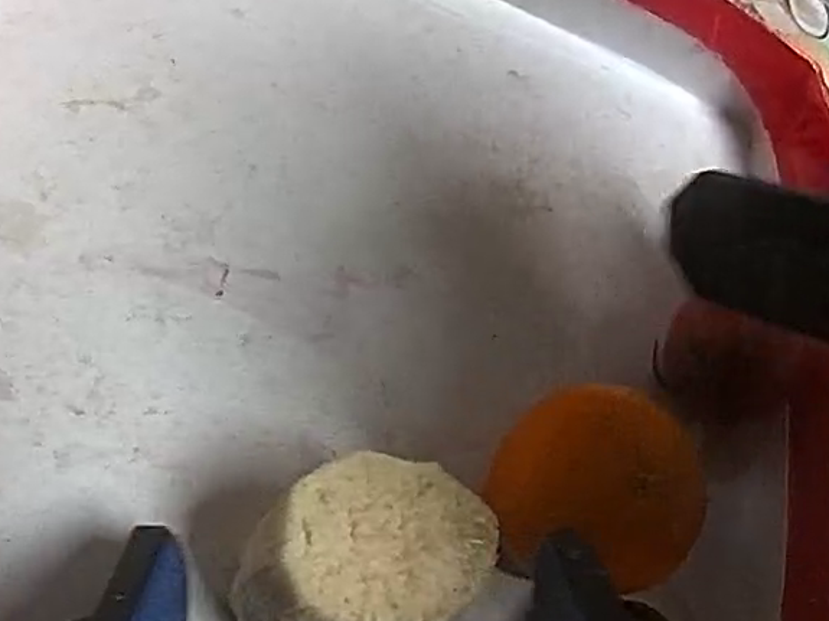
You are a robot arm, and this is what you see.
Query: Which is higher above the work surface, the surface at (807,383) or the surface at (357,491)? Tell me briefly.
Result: The one that's higher is the surface at (357,491).
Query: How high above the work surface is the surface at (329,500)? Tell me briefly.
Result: Measured up from the work surface, the surface at (329,500) is at 0.041 m.
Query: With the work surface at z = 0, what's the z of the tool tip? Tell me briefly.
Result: To bring its tips level with the work surface, the hand must descend 0.020 m.
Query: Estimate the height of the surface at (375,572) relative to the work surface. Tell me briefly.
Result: The surface at (375,572) is 0.041 m above the work surface.
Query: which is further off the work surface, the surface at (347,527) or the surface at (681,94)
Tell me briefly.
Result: Of the surface at (347,527) and the surface at (681,94), the surface at (347,527) is higher.
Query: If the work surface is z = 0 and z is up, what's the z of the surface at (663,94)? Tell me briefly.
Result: Relative to the work surface, the height of the surface at (663,94) is 0.000 m.
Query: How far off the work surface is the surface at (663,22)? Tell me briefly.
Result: Relative to the work surface, the height of the surface at (663,22) is 0.016 m.
